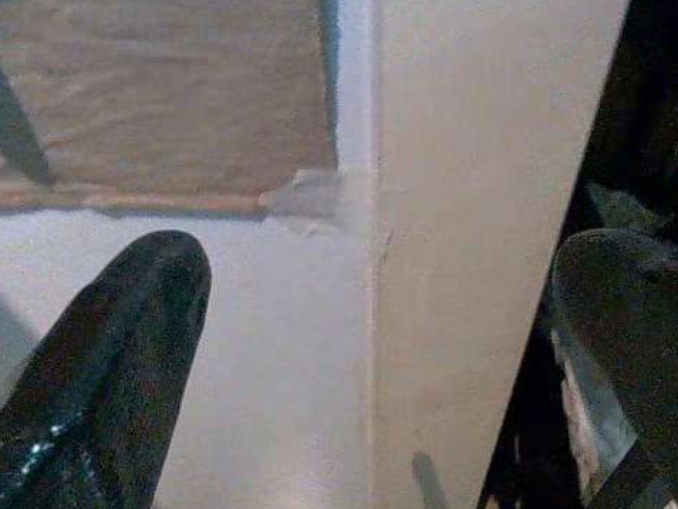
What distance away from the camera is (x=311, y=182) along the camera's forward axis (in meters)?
0.29

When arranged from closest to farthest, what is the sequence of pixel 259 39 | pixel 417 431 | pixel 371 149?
pixel 259 39, pixel 371 149, pixel 417 431

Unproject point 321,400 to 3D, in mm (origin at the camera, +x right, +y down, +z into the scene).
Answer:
(-13, 111, 448)

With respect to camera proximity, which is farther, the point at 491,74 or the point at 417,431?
the point at 417,431

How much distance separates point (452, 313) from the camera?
1.153 feet

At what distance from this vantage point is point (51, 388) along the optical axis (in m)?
0.06

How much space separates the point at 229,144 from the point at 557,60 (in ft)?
0.49

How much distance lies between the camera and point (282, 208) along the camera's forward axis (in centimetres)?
30.4

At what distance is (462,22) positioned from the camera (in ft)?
0.71

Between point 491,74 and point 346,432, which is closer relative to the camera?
point 491,74

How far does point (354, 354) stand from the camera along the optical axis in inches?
15.80

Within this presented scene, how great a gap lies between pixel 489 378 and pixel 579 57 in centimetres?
24.2

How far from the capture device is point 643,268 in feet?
0.27

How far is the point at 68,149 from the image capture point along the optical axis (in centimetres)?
27.3

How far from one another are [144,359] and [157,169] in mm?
223

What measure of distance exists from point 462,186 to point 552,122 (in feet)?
0.17

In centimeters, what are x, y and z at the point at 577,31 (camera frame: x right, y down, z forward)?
(9.4, -8.7, 21.9)

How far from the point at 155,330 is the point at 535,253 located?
0.867 feet

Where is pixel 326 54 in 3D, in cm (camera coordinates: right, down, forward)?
(-0.5, -8.4, 23.6)

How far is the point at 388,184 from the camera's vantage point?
278 mm

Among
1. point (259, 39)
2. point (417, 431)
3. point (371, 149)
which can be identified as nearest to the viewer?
point (259, 39)

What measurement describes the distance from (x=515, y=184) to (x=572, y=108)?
0.05 metres

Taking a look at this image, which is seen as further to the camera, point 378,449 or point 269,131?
point 378,449
